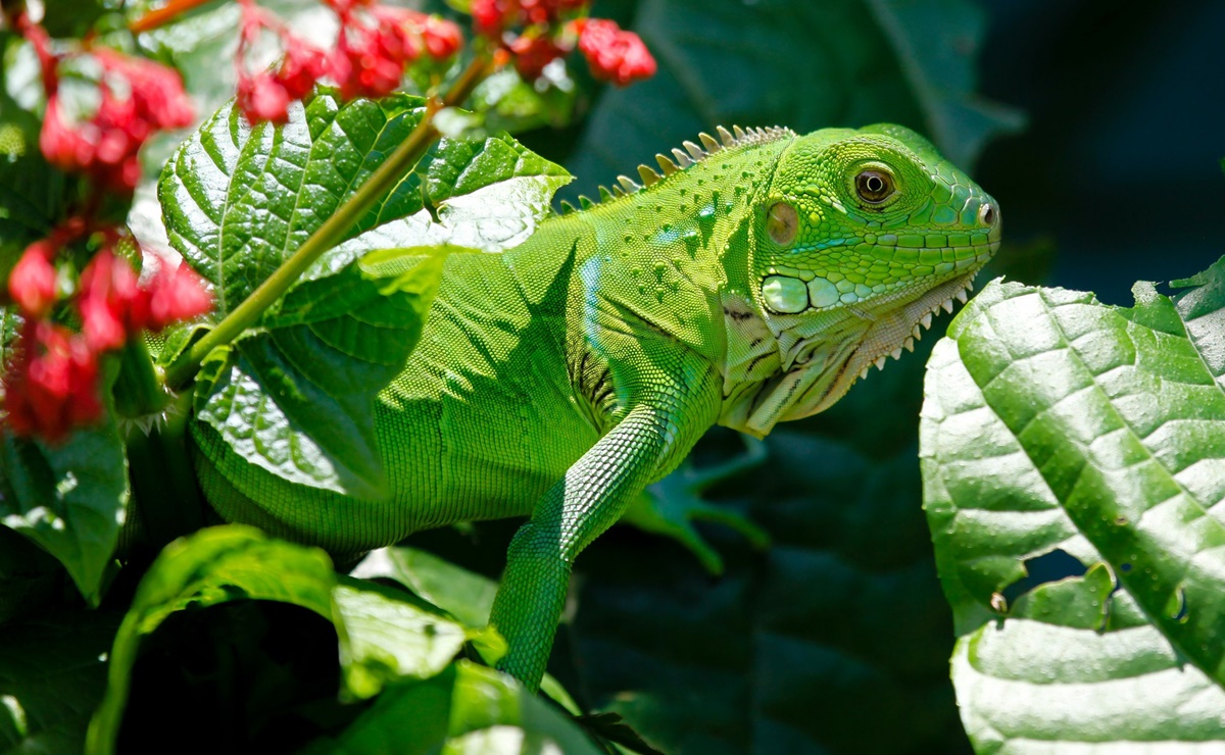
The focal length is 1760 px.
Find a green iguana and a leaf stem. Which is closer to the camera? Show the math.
Green iguana: at (644, 345), depth ≈ 38.7 cm
Leaf stem: at (330, 229), depth ≈ 29.1 cm
Comparison: 29.1 < 38.7
Answer: leaf stem
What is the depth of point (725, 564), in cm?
54.7
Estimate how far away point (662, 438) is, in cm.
37.9
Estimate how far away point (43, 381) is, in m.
0.27
